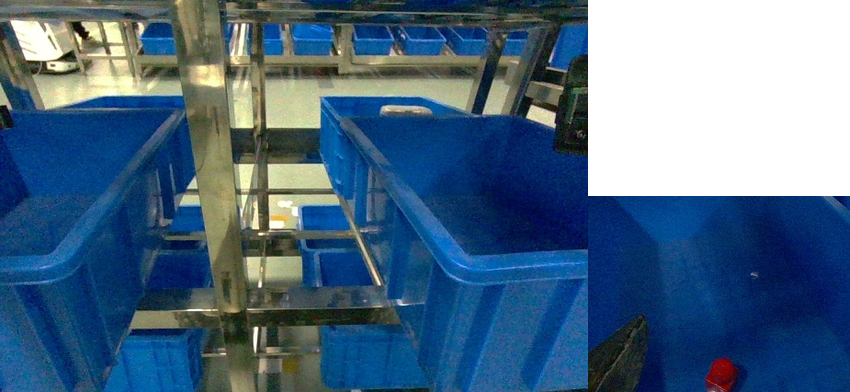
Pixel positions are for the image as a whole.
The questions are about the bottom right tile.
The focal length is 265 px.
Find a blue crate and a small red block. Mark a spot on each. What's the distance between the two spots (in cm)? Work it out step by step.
Blue crate: pixel (718, 252), depth ≈ 53.9 cm
Small red block: pixel (722, 380), depth ≈ 30.0 cm
Gap across the image ≈ 15.8 cm
Depth gap = 53.9 - 30.0 = 23.9 cm
Straight-line distance = sqrt(gap across the image^2 + depth gap^2) = sqrt(15.8^2 + 23.9^2) = 28.7 cm
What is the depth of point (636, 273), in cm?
49.1
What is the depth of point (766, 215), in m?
0.57
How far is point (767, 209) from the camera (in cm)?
55.7
